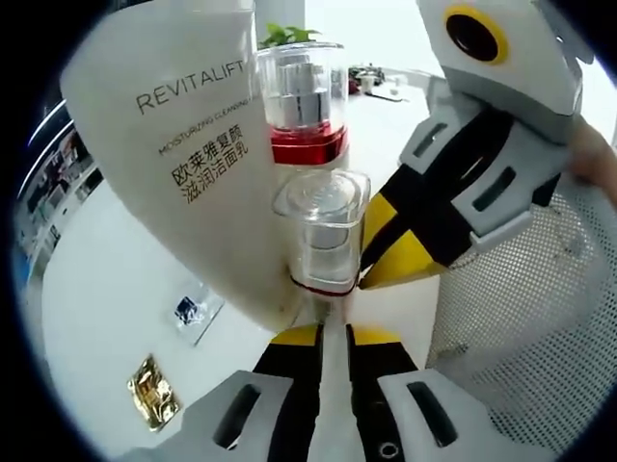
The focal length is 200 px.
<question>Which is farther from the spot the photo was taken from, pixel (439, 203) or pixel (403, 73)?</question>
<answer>pixel (403, 73)</answer>
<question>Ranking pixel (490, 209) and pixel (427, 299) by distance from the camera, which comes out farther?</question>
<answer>pixel (427, 299)</answer>
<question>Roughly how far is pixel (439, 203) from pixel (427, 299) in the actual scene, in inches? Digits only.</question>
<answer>4.2</answer>
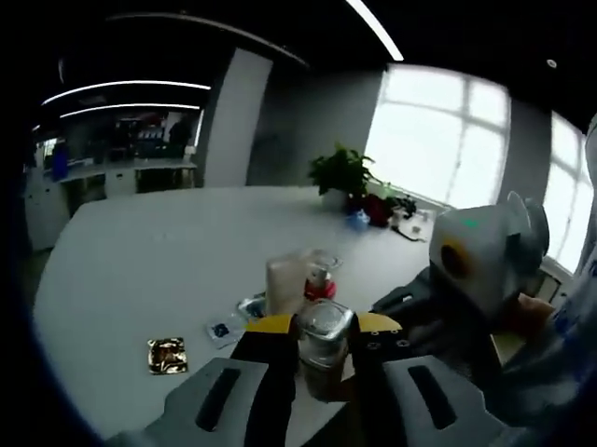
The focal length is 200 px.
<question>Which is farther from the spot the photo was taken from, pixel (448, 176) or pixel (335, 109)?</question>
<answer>pixel (335, 109)</answer>
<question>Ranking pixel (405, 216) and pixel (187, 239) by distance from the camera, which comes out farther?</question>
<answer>pixel (405, 216)</answer>
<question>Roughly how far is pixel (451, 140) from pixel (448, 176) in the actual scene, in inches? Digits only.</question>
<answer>16.9</answer>
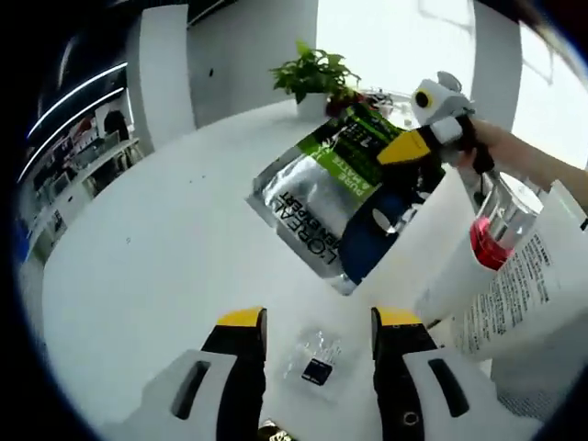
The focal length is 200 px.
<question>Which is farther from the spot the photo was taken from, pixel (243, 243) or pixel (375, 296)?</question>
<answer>pixel (243, 243)</answer>
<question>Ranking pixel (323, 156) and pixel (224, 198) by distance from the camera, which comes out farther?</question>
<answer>pixel (224, 198)</answer>
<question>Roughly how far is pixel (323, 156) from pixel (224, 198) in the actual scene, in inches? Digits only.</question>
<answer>9.8</answer>
